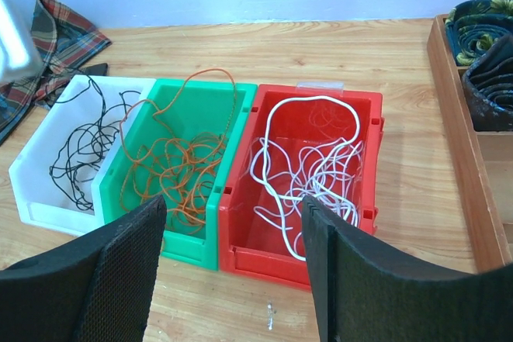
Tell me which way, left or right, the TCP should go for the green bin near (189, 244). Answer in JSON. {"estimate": "left"}
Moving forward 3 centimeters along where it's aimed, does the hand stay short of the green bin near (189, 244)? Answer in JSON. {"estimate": true}
